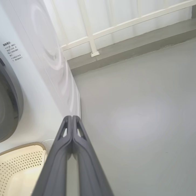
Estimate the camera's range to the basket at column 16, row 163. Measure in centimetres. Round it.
53 cm
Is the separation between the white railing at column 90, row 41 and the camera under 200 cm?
yes
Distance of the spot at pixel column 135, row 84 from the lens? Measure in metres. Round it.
0.92 m
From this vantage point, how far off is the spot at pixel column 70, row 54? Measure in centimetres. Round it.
136 cm
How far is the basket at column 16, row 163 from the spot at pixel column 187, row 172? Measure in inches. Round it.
26 in
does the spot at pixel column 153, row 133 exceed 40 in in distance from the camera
no
